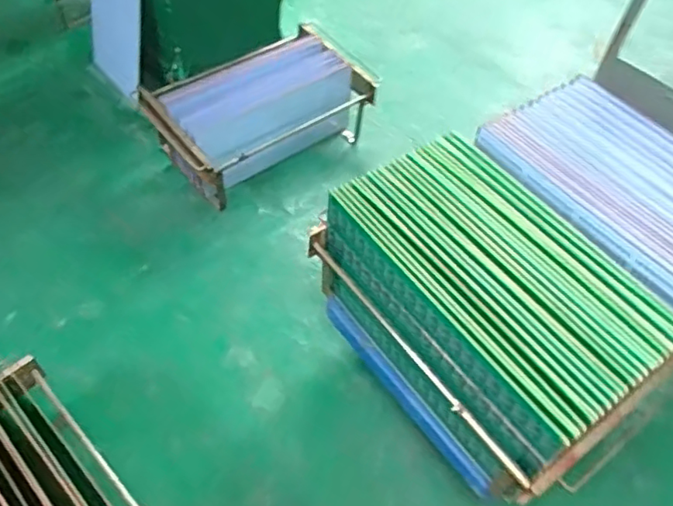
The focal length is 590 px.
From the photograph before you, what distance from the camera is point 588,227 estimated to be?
1225 mm

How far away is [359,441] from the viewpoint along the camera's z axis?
4.504ft

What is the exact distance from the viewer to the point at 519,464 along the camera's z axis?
1.018 metres

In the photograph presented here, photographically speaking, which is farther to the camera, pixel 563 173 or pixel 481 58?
pixel 481 58

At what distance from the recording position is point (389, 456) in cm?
132.5

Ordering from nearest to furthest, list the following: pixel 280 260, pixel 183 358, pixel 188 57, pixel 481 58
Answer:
pixel 183 358
pixel 280 260
pixel 188 57
pixel 481 58

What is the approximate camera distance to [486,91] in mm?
2195

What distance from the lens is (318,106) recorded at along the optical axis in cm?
184.2

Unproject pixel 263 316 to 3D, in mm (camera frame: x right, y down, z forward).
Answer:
(-195, 168, 1567)

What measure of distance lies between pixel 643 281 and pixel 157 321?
113.0 centimetres

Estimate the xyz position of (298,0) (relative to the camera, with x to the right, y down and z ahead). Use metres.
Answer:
(-0.164, -1.077, 2.516)

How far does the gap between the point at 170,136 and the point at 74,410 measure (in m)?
0.764

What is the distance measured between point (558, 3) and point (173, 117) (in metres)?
1.688

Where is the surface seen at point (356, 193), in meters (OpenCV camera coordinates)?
(0.039, -0.117, 1.159)

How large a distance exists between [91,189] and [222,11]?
2.381 ft

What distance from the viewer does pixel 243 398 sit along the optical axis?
1.475 metres

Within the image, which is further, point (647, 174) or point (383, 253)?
point (647, 174)

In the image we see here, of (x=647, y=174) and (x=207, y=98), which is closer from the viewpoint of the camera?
(x=647, y=174)

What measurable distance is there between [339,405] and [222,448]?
0.303 m

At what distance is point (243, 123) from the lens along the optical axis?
180.2 centimetres

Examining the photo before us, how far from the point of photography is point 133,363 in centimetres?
146.8

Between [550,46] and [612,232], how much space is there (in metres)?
1.501

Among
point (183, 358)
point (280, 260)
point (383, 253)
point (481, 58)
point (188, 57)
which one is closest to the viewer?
point (383, 253)
